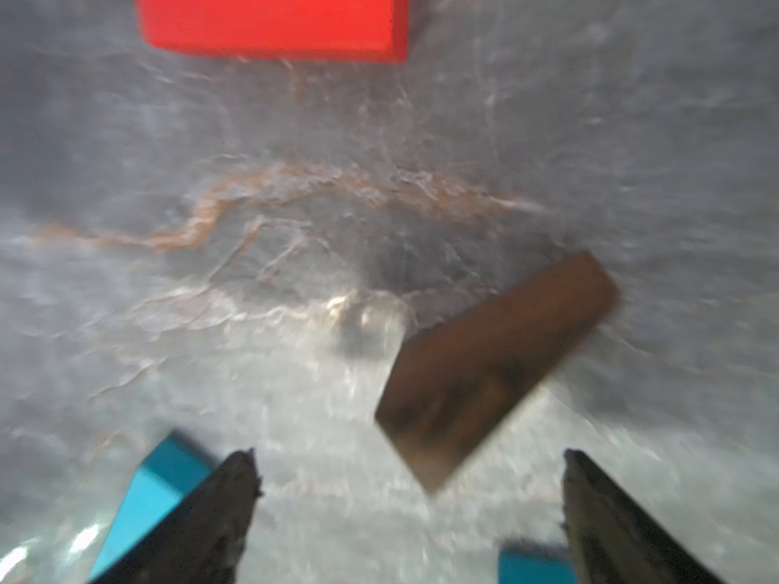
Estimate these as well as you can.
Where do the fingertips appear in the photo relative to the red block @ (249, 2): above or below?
In the photo, the fingertips are below the red block @ (249, 2).
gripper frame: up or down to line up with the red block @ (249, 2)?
It's up in the gripper's frame.
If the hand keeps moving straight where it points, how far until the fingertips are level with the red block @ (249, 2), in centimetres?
3.3 cm in the pointing direction.
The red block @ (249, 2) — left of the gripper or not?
Yes
